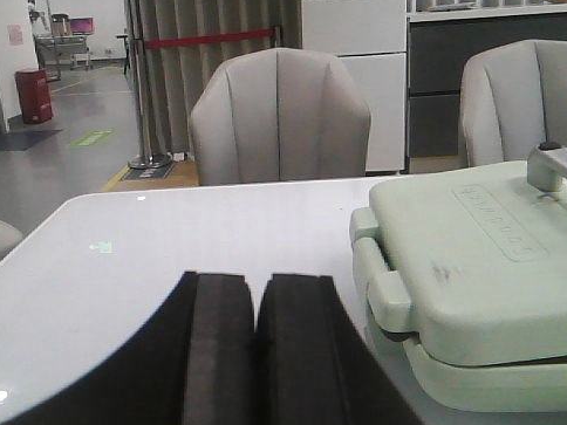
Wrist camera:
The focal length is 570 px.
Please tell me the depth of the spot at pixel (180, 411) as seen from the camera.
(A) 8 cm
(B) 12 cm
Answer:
(A)
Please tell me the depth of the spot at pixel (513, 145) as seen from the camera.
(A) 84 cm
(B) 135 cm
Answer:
(B)
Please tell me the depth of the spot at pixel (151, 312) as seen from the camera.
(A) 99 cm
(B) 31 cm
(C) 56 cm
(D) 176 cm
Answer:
(C)
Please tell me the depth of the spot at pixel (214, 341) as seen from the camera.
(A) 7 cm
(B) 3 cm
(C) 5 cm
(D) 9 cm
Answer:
(D)
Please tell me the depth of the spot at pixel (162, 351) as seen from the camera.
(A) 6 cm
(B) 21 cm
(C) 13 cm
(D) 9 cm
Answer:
(D)
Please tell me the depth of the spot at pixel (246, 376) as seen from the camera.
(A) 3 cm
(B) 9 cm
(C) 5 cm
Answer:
(B)
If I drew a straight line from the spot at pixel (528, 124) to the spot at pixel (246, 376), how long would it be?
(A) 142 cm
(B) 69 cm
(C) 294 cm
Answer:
(A)
